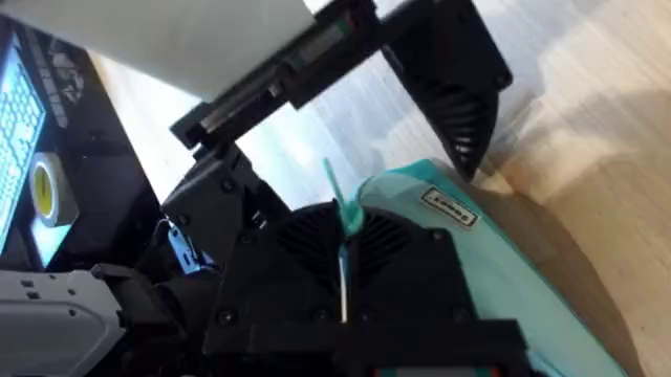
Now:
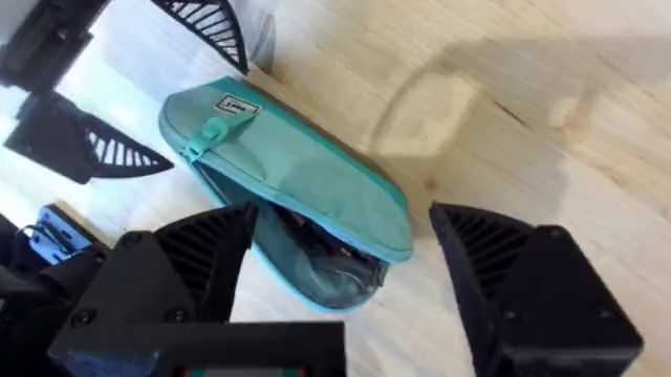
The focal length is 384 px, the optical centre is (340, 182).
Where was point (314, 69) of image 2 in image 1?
[579, 196]
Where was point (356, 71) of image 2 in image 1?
[654, 226]
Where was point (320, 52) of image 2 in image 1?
[600, 178]
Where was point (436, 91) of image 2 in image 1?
out of view
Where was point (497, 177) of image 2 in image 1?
out of view
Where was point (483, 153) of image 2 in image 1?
out of view
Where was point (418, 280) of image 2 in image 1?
out of view
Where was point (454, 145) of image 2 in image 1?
out of view
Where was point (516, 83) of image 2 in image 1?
out of view
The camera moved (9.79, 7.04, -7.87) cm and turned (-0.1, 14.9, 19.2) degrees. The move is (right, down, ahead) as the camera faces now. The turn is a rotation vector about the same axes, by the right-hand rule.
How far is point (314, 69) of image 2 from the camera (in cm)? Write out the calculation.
Same point in image 1: (579, 196)
Lens distortion: small
With the camera's turn undone = (579, 196) rotated by (0.1, -14.9, -19.2) degrees = (451, 139)
Parallax in x = 451 − 314 = 137 px
Pixels from centre = 451 − 340 = 111 px
Depth = (focal length × move right − pixels from centre × move ahead) ÷ parallax = (384 × 9.79 − 111 × (-7.87)) ÷ 137 = (3759.36 − (-873.57)) ÷ 137 = 4632.93 ÷ 137 = 33.8 cm
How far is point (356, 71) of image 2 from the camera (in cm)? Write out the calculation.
Same point in image 1: (654, 226)
Lens distortion: small
With the camera's turn undone = (654, 226) rotated by (0.1, -14.9, -19.2) degrees = (513, 144)
Parallax in x = 513 − 356 = 157 px
Pixels from centre = 513 − 340 = 173 px
Depth = (focal length × move right − pixels from centre × move ahead) ÷ parallax = (384 × 9.79 − 173 × (-7.87)) ÷ 157 = (3759.36 − (-1361.51)) ÷ 157 = 5120.87 ÷ 157 = 32.6 cm
